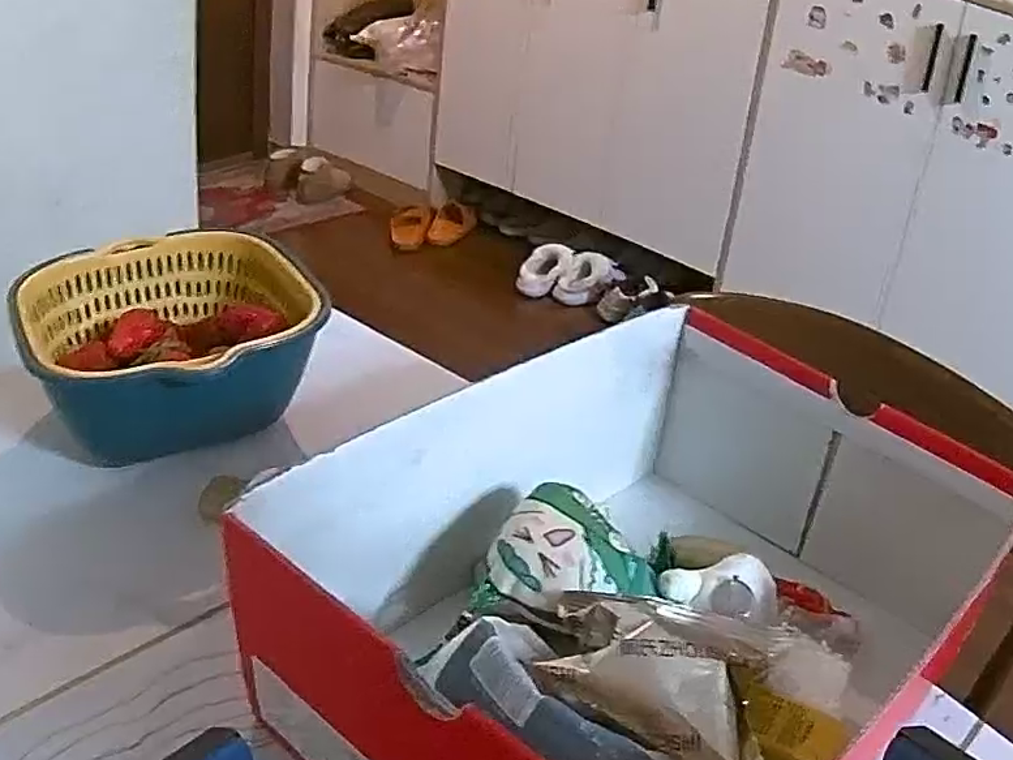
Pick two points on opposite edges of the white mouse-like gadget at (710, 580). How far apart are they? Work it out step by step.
Actual size: about 4.9 cm
Edge pixels: (666, 571), (776, 594)
Size in the image = sqrt((776 - 666)^2 + (594 - 571)^2) = 112 px
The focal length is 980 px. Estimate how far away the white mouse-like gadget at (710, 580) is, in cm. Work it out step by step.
Distance = focal length * actual size / size in the image = 980 * 4.9 / 112 = 42.9 cm
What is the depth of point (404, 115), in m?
2.760
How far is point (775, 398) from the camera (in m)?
0.495
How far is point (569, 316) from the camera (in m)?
2.457
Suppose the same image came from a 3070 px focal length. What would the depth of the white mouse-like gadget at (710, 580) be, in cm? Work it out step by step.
Distance = focal length * actual size / size in the image = 3070 * 4.9 / 112 = 134.3 cm
